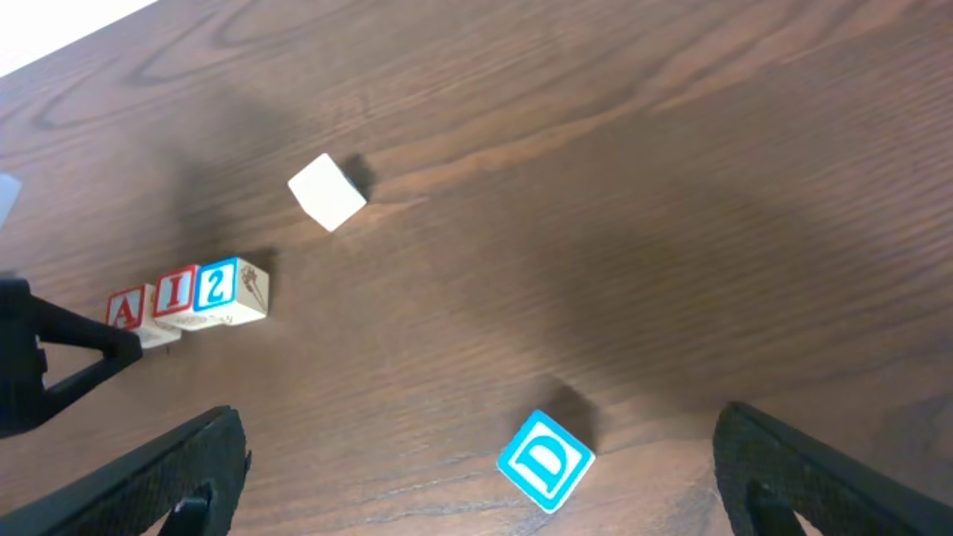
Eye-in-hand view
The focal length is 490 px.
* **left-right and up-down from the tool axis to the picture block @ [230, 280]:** Left by 14.2cm, then down by 5.3cm.
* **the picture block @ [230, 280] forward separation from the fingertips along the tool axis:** 17.8cm.
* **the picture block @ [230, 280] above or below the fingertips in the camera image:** Above.
